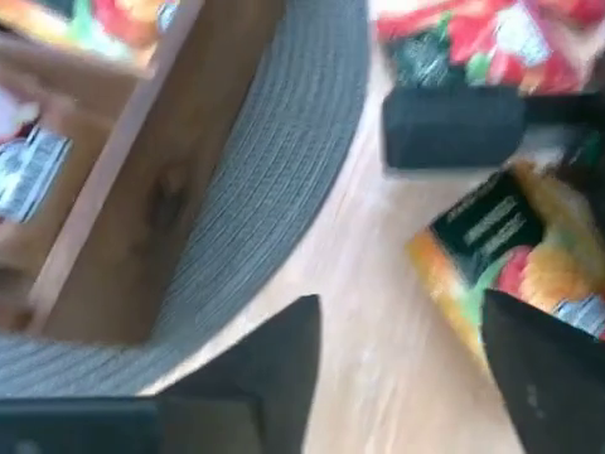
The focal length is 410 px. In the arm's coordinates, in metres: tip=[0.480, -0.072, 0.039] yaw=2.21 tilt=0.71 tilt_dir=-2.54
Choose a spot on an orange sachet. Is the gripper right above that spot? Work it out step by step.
Orange sachet: pixel (521, 252)
Going straight down, the gripper lands at: (386, 324)
Error right in the image ~ 0.046 m
Error up in the image ~ 0.021 m
Image right, in the arm's axes = (cos(yaw), sin(yaw)) = (cos(2.21), sin(2.21)) = (-0.597, 0.803)
Image up, in the arm's axes = (-sin(yaw), cos(yaw)) = (-0.803, -0.597)
Move = error right * image right + error up * image up = 0.046 * (-0.597, 0.803) + 0.021 * (-0.803, -0.597) = (-0.044, 0.024) m
New position = tip + move = (0.480, -0.072) + (-0.044, 0.024) = (0.436, -0.048) m
Distance to move = sqrt((-0.044)**2 + 0.024**2) = 0.050 m
Lined up (within 0.02 m)? 0.050 >= 0.02, so no
